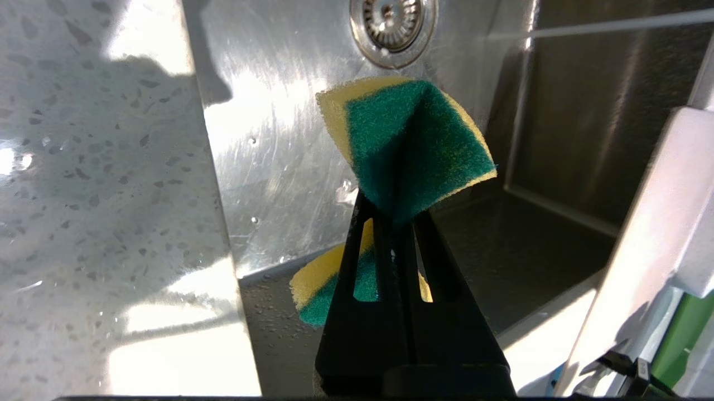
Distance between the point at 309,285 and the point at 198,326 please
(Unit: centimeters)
5.5 cm
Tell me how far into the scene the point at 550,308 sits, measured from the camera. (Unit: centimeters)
36.9 cm
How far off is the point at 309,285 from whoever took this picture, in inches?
5.0 in
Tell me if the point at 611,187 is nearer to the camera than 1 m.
Yes
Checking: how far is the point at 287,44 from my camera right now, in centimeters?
33.9 cm
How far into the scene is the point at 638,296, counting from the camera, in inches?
19.2 in
